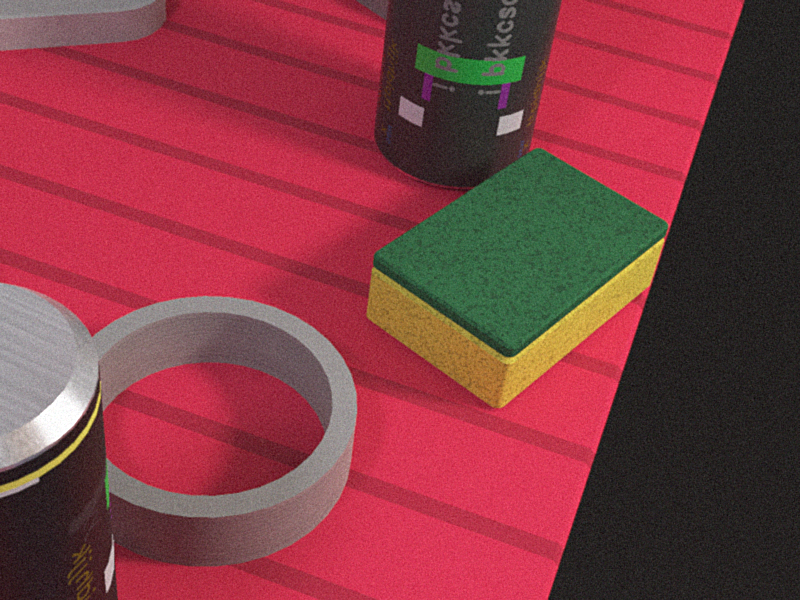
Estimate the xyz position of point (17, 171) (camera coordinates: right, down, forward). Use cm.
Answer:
(-15.0, -5.0, 50.3)

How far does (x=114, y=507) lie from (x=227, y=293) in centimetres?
11.5

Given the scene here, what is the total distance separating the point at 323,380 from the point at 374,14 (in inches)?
10.28

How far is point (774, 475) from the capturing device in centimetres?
158.9

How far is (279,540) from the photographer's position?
38.3 centimetres

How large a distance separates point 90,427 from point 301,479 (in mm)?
128

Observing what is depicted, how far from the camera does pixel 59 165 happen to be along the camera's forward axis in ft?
1.667

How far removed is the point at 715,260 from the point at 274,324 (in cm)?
154.5

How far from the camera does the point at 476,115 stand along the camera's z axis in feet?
1.618

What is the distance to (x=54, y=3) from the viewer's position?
588mm

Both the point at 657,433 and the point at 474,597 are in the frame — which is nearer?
the point at 474,597

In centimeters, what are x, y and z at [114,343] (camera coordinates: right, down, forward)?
(-9.1, 1.4, 40.8)

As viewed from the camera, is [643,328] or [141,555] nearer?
[141,555]

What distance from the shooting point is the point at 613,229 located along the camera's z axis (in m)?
0.465

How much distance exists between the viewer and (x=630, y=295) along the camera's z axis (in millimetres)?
479

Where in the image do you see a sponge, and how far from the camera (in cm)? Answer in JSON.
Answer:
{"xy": [514, 274], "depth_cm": 44.1}

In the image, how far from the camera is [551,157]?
19.40 inches
